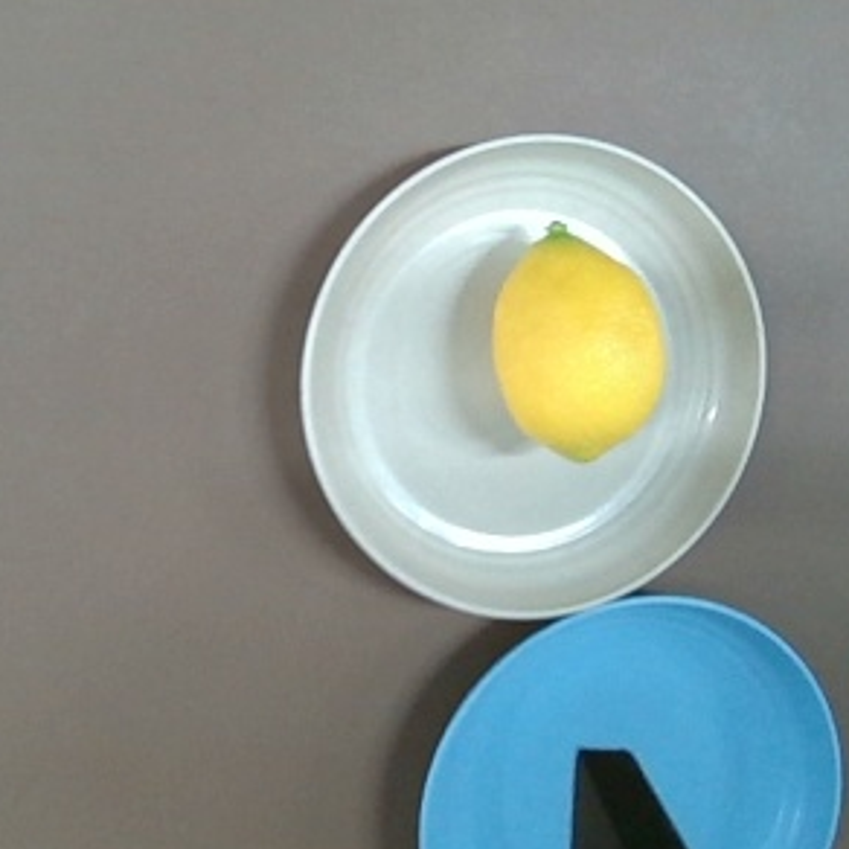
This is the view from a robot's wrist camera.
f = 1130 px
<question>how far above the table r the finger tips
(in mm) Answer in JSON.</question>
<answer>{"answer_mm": 302}</answer>
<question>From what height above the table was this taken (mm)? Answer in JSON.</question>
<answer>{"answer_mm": 456}</answer>
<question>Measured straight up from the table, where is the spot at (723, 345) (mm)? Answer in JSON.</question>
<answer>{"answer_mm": 16}</answer>
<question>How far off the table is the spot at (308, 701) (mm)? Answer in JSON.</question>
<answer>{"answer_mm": 0}</answer>
